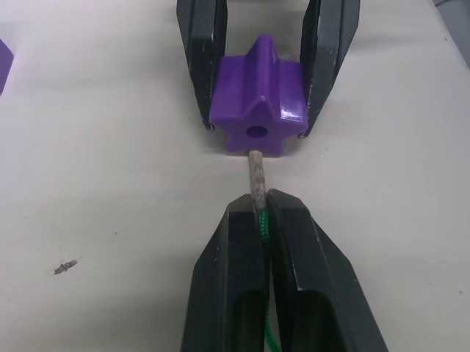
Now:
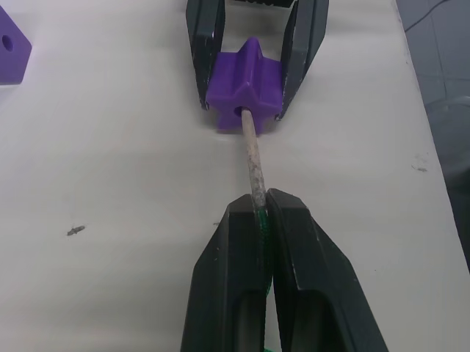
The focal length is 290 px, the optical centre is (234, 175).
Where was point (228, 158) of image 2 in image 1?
[241, 191]
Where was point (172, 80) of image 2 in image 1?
[166, 101]
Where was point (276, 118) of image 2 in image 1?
[300, 136]
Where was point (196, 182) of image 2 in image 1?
[202, 224]
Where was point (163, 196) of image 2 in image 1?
[161, 246]
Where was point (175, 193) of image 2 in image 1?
[177, 240]
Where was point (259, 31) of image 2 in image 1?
hidden
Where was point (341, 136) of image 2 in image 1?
[378, 153]
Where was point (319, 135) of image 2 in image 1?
[351, 154]
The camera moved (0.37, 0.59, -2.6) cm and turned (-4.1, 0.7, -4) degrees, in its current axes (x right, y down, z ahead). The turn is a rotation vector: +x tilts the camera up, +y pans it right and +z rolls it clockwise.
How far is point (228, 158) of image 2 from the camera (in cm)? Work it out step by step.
In image 1: (241, 191)
Lens distortion: small
Corrected for the turn = (241, 191) rotated by (4.1, -0.7, 4) degrees = (237, 171)
Shift in y = 171 - 158 = 13 px
Pixels from centre = 171 - 175 = -4 px
Depth = (focal length × move down - pixels from centre × move ahead) / shift = (290 × 0.59 - (-4) × (-2.6)) / 13 = (171.1 - 10.4) / 13 = 160.7 / 13 = 12.4 cm
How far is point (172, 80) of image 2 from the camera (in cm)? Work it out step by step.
In image 1: (166, 101)
Lens distortion: small
Corrected for the turn = (166, 101) rotated by (4.1, -0.7, 4) degrees = (167, 73)
Shift in y = 73 - 80 = -7 px, too small to triangulate
Depth ≈ 14.8 cm
